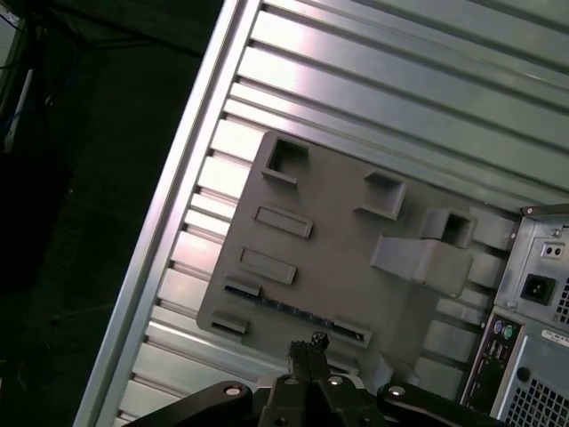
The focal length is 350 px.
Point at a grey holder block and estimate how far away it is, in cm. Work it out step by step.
Location: (449, 226)
Edge pixels: (424, 219), (473, 232)
Apparent size = √((473 - 424)² + (232 - 219)²) = 51 px
Real size ≈ 4.5 cm
Distance = focal length × real size / apparent size = 350 × 4.5 / 51 = 30.9 cm
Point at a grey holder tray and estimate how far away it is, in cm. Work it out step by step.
Location: (295, 275)
Edge pixels: (230, 226), (438, 301)
Apparent size = √((438 - 230)² + (301 - 226)²) = 221 px
Real size ≈ 21.7 cm
Distance = focal length × real size / apparent size = 350 × 21.7 / 221 = 34.4 cm
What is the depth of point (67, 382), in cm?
113.0
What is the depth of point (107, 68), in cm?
116.9
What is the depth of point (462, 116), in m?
0.354
